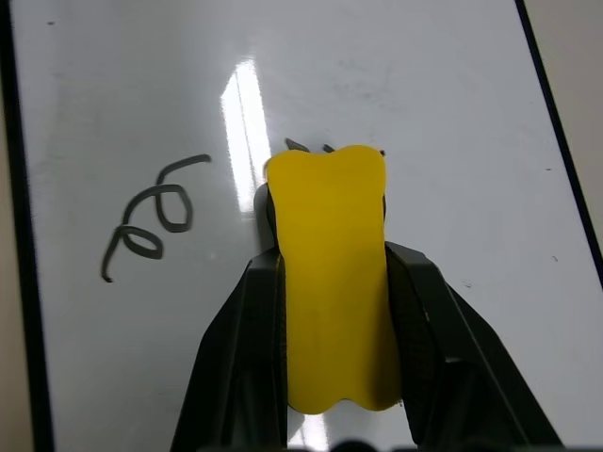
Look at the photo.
Q1. How far from pixel column 207, row 163 is the eraser @ column 330, row 283? Use centimetres. Roughly is fine. Just the number.
A1. 5

Q2. How far from pixel column 121, row 119 is pixel column 249, row 367? Use centimetres. Roughly is fine. Just the number.
A2. 8

Q3. How far from pixel column 23, row 182 is pixel column 518, row 16? Use centimetres. Roughly is fine. Just the number.
A3. 19

Q4. How far from pixel column 357, row 251 is pixel column 139, row 209? Use centimetres. Roughly is fine. Just the number.
A4. 6

